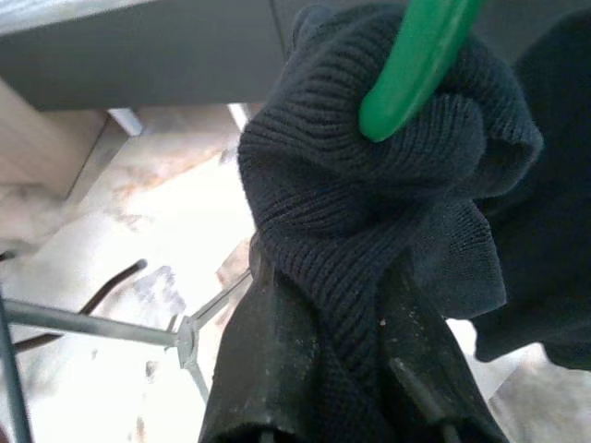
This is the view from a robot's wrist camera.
What depth would a depth sensor at the camera report for pixel (201,157)? Report lengths in centimetres. -> Close to 109.5 cm.
Range to the green hook near (416,65)? Report lengths in centimetres. -> It's 5.8 cm away.
What's the distance between the green hook near (416,65) and pixel (332,308)? Report lengths in centimetres. -> It's about 4.1 cm.
camera to pixel (152,426) distance pls
Report lengths in centimetres. -> 78.2 cm from the camera.
